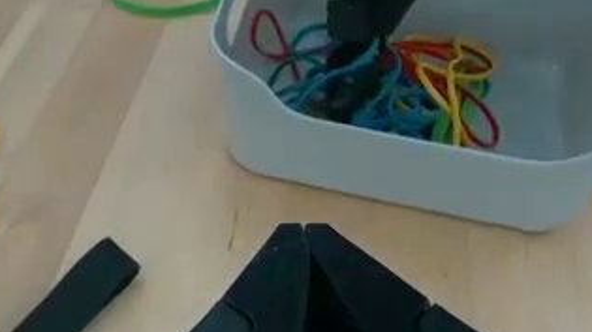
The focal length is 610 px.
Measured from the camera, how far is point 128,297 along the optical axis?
0.876ft

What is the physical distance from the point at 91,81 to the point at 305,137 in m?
0.142

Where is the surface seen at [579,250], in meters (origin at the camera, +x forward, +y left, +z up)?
(0.310, -0.135, -0.040)

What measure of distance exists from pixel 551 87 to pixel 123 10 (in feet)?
0.870

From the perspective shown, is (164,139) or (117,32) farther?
(117,32)

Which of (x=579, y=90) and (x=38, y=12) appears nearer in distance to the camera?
(x=579, y=90)

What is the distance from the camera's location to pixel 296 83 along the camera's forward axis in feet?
1.088

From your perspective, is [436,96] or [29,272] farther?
[436,96]

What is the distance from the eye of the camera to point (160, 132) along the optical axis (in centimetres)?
32.5

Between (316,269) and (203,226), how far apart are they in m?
0.212

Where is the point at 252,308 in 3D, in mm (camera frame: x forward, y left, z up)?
(72, 5, -17)

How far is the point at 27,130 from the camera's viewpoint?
0.316 m

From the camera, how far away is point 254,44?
341 millimetres

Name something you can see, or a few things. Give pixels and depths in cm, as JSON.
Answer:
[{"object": "bin", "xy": [448, 167], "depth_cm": 27.8}, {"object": "small black block", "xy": [74, 302], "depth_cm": 25.0}]

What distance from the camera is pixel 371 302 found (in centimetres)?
7.5

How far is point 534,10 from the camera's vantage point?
1.175ft

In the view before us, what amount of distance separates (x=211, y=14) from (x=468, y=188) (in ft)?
0.653

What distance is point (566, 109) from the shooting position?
350 mm
